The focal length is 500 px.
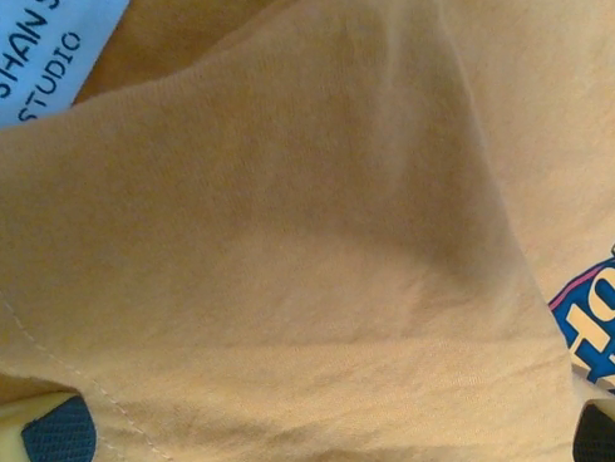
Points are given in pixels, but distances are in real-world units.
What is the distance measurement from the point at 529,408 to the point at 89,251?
0.131m

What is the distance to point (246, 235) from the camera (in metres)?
0.099

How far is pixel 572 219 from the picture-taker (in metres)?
0.152

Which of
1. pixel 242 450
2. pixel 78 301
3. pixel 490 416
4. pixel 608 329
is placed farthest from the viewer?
pixel 608 329

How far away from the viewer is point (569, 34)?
0.135m

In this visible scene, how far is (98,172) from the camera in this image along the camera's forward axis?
87 millimetres

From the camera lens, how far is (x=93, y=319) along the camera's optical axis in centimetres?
8.9

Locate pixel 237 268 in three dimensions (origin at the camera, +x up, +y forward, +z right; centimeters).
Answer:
(-0.7, 9.9, -1.4)

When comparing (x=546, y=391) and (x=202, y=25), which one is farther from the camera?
(x=546, y=391)

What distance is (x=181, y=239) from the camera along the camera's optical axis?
9.4 cm

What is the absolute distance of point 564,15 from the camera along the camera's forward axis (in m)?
0.132

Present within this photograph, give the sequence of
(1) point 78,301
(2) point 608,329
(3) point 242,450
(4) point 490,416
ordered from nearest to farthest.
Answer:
(1) point 78,301 < (3) point 242,450 < (4) point 490,416 < (2) point 608,329

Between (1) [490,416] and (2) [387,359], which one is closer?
(2) [387,359]

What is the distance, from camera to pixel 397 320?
118mm

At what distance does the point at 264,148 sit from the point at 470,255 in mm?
59

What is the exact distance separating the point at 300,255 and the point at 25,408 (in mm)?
56

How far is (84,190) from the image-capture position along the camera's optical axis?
86mm

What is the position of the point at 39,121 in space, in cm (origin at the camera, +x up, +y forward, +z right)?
(1.8, 8.3, -4.4)

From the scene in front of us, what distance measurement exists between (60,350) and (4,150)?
0.117 ft

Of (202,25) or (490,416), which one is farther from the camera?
(490,416)

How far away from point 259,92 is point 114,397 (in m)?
0.065

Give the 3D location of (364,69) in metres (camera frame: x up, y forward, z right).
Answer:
(0.033, 0.101, 0.012)

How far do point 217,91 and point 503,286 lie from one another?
0.289 ft
